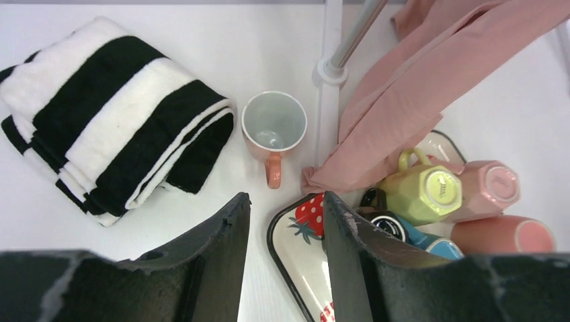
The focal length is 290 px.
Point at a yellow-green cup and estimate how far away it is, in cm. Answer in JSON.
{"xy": [422, 188], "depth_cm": 34.7}
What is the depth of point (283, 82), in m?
0.486
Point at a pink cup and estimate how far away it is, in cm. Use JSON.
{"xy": [501, 234], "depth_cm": 37.2}
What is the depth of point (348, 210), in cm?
11.3
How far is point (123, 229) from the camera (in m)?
0.385
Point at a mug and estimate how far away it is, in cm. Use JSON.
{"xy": [273, 115], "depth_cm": 40.4}
